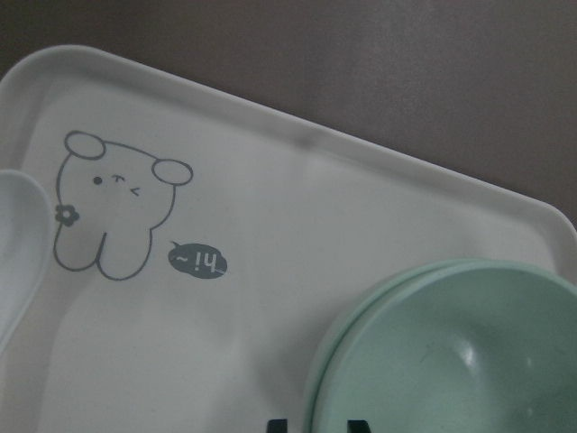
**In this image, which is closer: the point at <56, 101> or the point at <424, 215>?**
point at <56, 101>

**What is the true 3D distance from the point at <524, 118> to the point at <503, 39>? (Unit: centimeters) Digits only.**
4.8

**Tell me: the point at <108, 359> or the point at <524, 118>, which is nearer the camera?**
point at <108, 359>

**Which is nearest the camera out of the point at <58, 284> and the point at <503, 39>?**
point at <58, 284>

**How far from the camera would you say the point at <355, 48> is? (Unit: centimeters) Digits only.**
22.6

